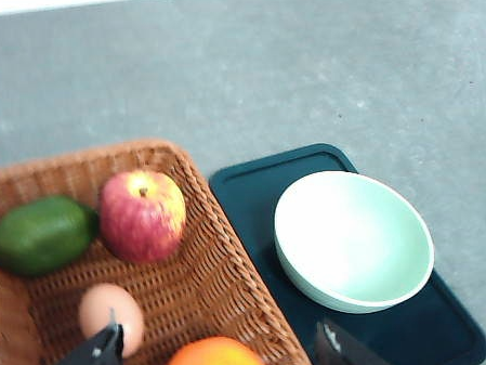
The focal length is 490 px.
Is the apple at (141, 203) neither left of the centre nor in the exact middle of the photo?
no
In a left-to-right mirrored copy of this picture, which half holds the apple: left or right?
right
